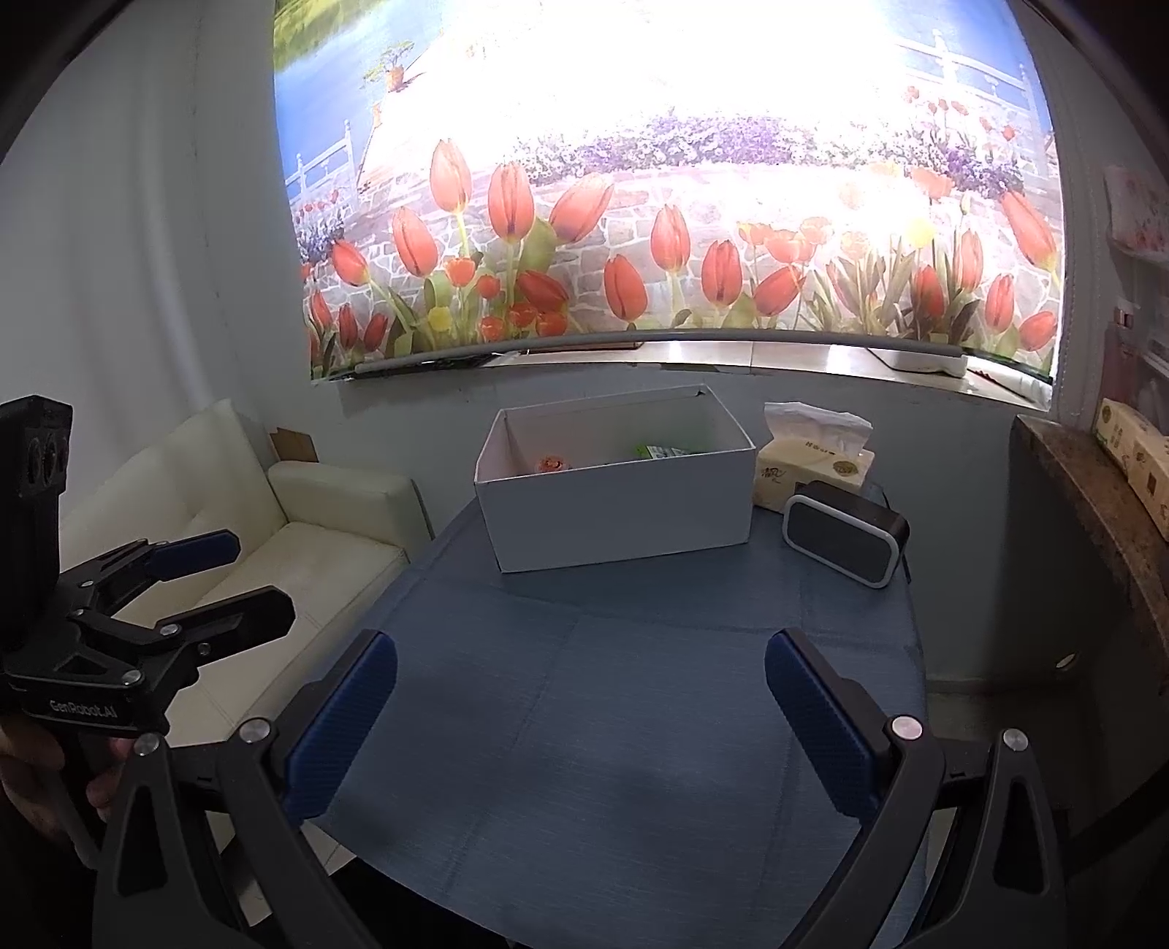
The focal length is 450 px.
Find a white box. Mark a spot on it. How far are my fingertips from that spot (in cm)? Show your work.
Where the fingertips would meet: pixel (580, 628), depth ≈ 12.9 cm
White box: pixel (621, 511), depth ≈ 45.8 cm
Forward = object depth − fingertip depth = 45.8 − 12.9 = 32.9 cm
Right of the fingertips ≈ 4.5 cm
Down from the fingertips ≈ -2.9 cm
Straight-line distance = √(forward² + right² + down²) = √(32.9² + 4.5² + (-2.9)²) = 33.3 cm
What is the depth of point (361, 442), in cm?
105.9
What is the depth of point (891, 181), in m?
0.37
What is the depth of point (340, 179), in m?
0.62
